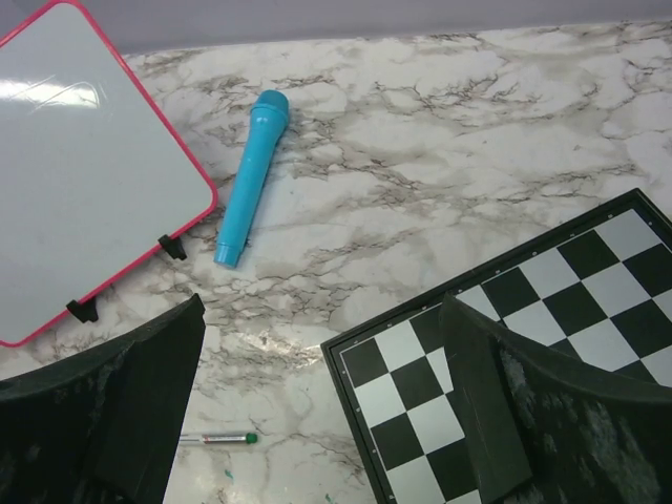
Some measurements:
hand lateral shift for the marker at (250, 438) - 0.079 metres to the left
the chessboard at (584, 289) depth from viewpoint - 0.339 metres
fingertip plane to the blue tube at (269, 118) - 0.381 metres
lateral move to align with the chessboard at (584, 289) - 0.210 metres to the right
the blue tube at (269, 118) lateral offset - 0.078 metres to the left
